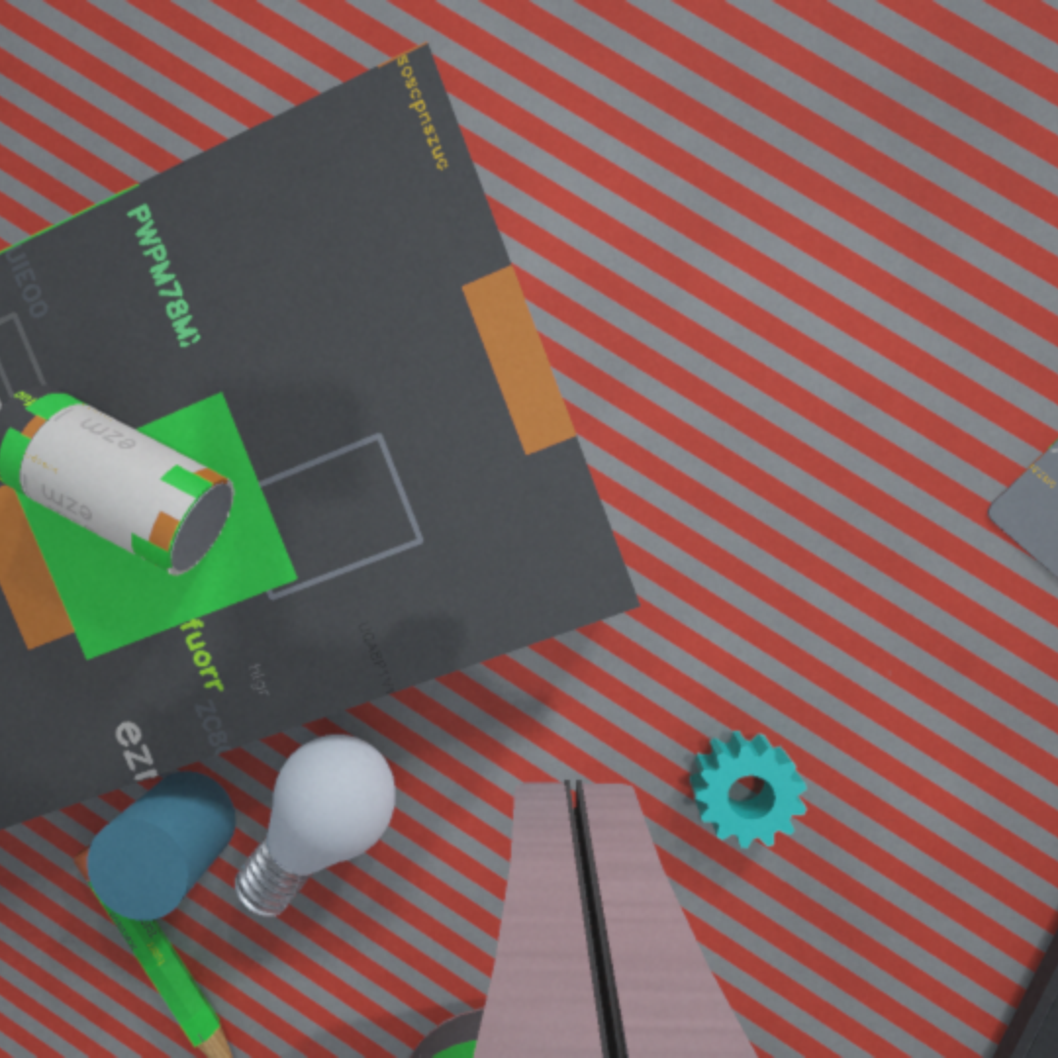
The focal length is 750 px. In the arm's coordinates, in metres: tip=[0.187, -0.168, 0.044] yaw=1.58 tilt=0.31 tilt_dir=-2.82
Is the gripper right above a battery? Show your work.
Battery: pixel (106, 477)
Where the gripper would land: (566, 619)
Offset right in the picture ≈ -0.103 m
Offset up in the picture ≈ 0.035 m
Picture right, in the arm's axes = (cos(yaw), sin(yaw)) = (cos(1.58), sin(1.58)) = (-0.009, 1.000)
Picture up, in the arm's axes = (-sin(yaw), cos(yaw)) = (-1.000, -0.009)
Move = offset right · picture right + offset up · picture up = -0.103 · (-0.009, 1.000) + 0.035 · (-1.000, -0.009) = (-0.034, -0.103) m
New position = tip + move = (0.187, -0.168) + (-0.034, -0.103) = (0.153, -0.271) m
Length of the move = √((-0.034)² + (-0.103)²) = 0.108 m
Lined up (within 0.02 m)? 0.108 ≥ 0.02, so no
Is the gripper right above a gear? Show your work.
Gear: pixel (759, 808)
Where the gripper would land: (566, 619)
Offset right in the picture ≈ 0.052 m
Offset up in the picture ≈ -0.054 m
Picture right, in the arm's axes = (cos(yaw), sin(yaw)) = (cos(1.58), sin(1.58)) = (-0.009, 1.000)
Picture up, in the arm's axes = (-sin(yaw), cos(yaw)) = (-1.000, -0.009)
Move = offset right · picture right + offset up · picture up = 0.052 · (-0.009, 1.000) + (-0.054) · (-1.000, -0.009) = (0.054, 0.052) m
New position = tip + move = (0.187, -0.168) + (0.054, 0.052) = (0.241, -0.116) m
Length of the move = √(0.054² + 0.052²) = 0.075 m
Lined up (within 0.02 m)? 0.075 ≥ 0.02, so no
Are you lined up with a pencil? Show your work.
Pencil: pixel (169, 976)
Where the gripper would land: (566, 619)
Offset right in the picture ≈ -0.117 m
Offset up in the picture ≈ -0.117 m
Picture right, in the arm's axes = (cos(yaw), sin(yaw)) = (cos(1.58), sin(1.58)) = (-0.009, 1.000)
Picture up, in the arm's axes = (-sin(yaw), cos(yaw)) = (-1.000, -0.009)
Move = offset right · picture right + offset up · picture up = -0.117 · (-0.009, 1.000) + (-0.117) · (-1.000, -0.009) = (0.118, -0.116) m
New position = tip + move = (0.187, -0.168) + (0.118, -0.116) = (0.305, -0.284) m
Length of the move = √(0.118² + (-0.116)²) = 0.165 m
Lined up (within 0.02 m)? 0.165 ≥ 0.02, so no
